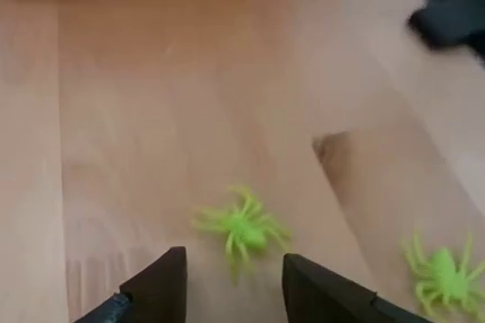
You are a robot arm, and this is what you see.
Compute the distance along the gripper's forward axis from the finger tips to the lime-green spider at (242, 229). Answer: The lime-green spider at (242, 229) is 0.9 cm ahead.
